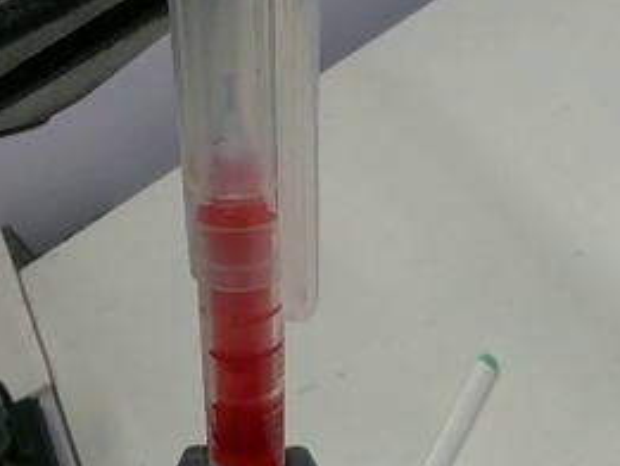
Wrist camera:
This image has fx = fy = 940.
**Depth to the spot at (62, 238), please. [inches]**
31.1in

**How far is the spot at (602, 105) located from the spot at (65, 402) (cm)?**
40.2cm

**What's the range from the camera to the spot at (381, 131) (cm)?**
67.9cm

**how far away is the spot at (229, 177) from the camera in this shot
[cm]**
9.5cm

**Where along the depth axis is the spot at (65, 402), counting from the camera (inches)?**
24.4in

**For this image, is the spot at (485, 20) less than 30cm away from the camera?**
nope

